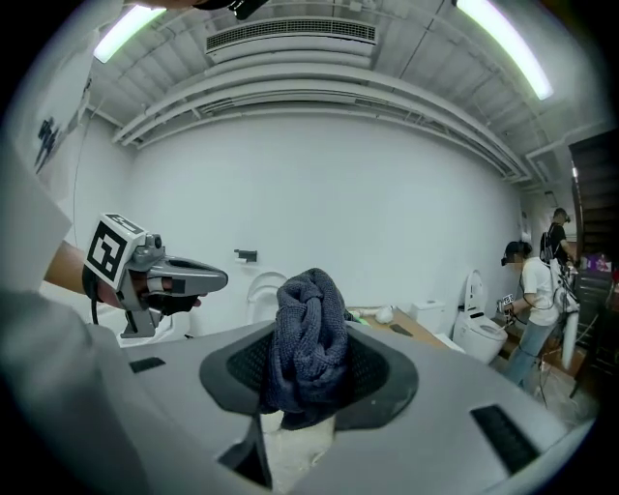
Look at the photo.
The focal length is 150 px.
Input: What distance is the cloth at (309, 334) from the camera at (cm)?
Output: around 8.3 cm
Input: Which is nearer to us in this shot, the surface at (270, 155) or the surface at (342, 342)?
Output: the surface at (342, 342)
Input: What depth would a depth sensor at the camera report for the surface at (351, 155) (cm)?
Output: around 113.5 cm
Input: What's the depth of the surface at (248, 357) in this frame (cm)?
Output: around 6.6 cm
